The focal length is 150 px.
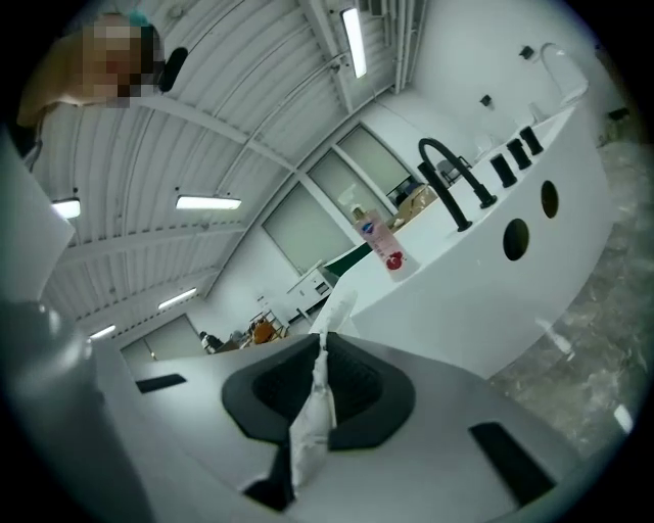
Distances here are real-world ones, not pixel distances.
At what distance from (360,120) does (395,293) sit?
13.209 ft

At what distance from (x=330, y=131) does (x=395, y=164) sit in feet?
5.252

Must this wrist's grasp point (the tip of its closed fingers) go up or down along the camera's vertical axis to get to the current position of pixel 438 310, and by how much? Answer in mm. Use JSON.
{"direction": "down", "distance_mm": 86}

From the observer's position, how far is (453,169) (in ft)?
7.245

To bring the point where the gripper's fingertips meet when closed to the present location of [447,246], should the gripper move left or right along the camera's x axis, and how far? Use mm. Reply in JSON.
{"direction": "right", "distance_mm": 297}

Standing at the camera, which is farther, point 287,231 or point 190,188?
point 287,231

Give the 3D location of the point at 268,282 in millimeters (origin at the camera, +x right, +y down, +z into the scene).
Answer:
(-1668, 719, 4270)

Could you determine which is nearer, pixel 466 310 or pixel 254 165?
pixel 466 310

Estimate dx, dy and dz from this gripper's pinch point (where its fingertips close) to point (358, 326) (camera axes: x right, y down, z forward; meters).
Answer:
(0.100, 0.147, 0.316)

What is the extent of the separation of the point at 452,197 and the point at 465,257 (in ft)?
0.495

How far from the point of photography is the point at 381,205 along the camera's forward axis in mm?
3223

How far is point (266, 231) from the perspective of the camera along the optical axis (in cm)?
406.2

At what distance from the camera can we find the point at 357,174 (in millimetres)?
3195

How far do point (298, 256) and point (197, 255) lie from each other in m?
2.742

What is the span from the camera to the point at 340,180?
10.945 ft

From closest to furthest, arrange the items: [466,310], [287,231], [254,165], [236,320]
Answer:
[466,310], [254,165], [287,231], [236,320]

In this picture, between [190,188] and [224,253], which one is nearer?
[190,188]

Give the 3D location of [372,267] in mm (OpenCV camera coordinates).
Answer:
(214, 44, 697)

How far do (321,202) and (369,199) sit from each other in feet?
3.575

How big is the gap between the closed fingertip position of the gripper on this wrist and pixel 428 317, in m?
0.393

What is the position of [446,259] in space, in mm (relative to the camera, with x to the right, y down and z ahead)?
(287, 6, 317)

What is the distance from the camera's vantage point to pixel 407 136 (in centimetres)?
256.9

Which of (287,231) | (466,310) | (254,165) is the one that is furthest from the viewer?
(287,231)

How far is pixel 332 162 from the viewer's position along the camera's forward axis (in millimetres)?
3290

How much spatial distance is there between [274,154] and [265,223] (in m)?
1.972

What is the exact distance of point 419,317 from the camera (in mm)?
365

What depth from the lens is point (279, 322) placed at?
391.9 centimetres
